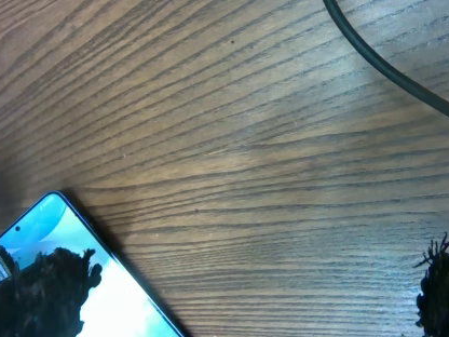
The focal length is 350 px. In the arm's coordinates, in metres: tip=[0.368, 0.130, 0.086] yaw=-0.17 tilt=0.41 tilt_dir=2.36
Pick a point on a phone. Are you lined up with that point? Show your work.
Phone: pixel (124, 311)
Spot straight below the gripper: (321, 174)
Error right in the image ≈ -0.132 m
Error up in the image ≈ -0.112 m
Image right, in the arm's axes = (cos(yaw), sin(yaw)) = (cos(-0.17), sin(-0.17)) = (0.986, -0.169)
Image up, in the arm's axes = (-sin(yaw), cos(yaw)) = (0.169, 0.986)
Move = error right × image right + error up × image up = -0.132 × (0.986, -0.169) + (-0.112) × (0.169, 0.986) = (-0.149, -0.088) m
Target = tip + move = (0.368, 0.130) + (-0.149, -0.088) = (0.219, 0.042) m
Distance to move = √((-0.149)² + (-0.088)²) = 0.173 m
Lined up (within 0.02 m)? 0.173 ≥ 0.02, so no
